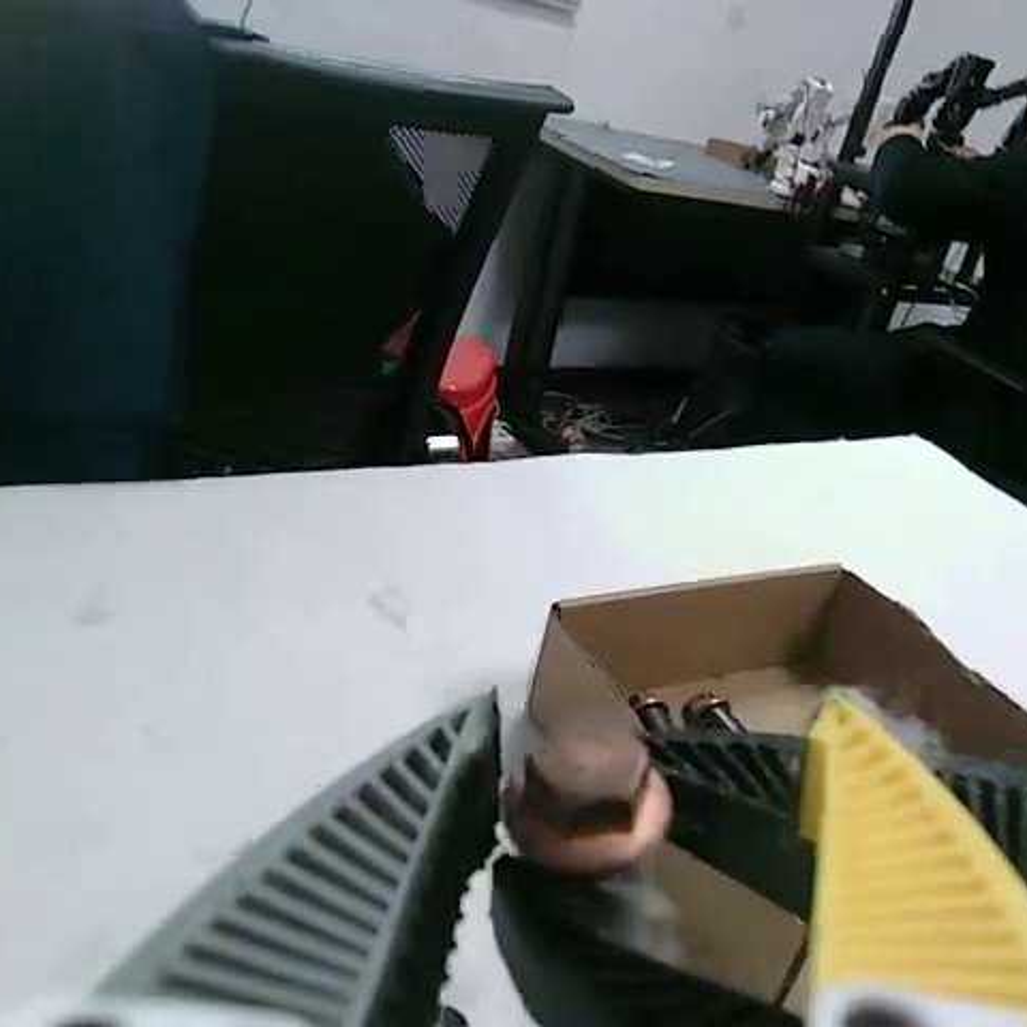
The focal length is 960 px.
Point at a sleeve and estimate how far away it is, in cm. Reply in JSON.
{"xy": [938, 193], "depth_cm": 148.1}
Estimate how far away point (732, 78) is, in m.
2.229
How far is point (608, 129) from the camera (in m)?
2.154
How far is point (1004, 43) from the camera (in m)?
2.275
